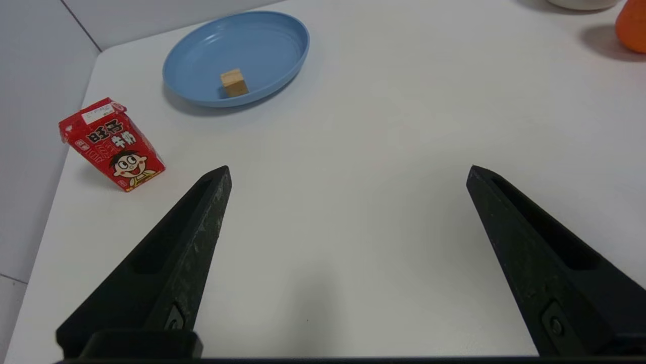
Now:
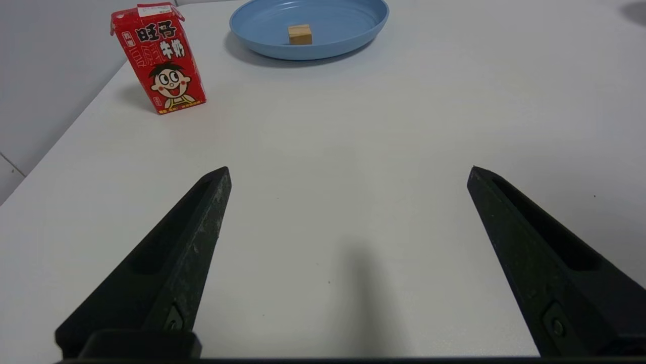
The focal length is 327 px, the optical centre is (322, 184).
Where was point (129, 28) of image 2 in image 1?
[80, 136]
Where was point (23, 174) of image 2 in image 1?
[24, 282]
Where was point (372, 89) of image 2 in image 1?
[309, 124]
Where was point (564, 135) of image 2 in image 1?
[467, 143]
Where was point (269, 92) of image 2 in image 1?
[219, 146]
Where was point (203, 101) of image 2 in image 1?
[163, 169]
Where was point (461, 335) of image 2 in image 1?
[405, 337]
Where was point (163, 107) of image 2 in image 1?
[129, 185]
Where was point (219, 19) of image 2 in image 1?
[148, 62]
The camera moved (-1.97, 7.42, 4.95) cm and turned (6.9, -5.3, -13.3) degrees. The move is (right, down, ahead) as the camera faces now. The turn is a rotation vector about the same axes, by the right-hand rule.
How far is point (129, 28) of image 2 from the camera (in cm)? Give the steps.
Same point in image 1: (80, 136)
Lens distortion: small
Without the rotation = (80, 136) rotated by (-6.9, 5.3, 13.3) degrees = (139, 130)
Disparity in y = 130 - 28 = 102 px
Pixels from centre = 130 - 184 = -54 px
Depth = (focal length · move down - pixels from centre · move ahead) / disparity = (327 · 7.42 - (-54) · 4.95) / 102 = (2426.34 - (-267.3)) / 102 = 2693.64 / 102 = 26.4 cm
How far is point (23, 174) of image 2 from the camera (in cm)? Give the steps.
Same point in image 1: (24, 282)
Lens distortion: small
Without the rotation = (24, 282) rotated by (-6.9, 5.3, 13.3) degrees = (50, 251)
Disparity in y = 251 - 174 = 77 px
Pixels from centre = 251 - 184 = 67 px
Depth = (focal length · move down - pixels from centre · move ahead) / disparity = (327 · 7.42 - 67 · 4.95) / 77 = (2426.34 - 331.65) / 77 = 2094.69 / 77 = 27.2 cm
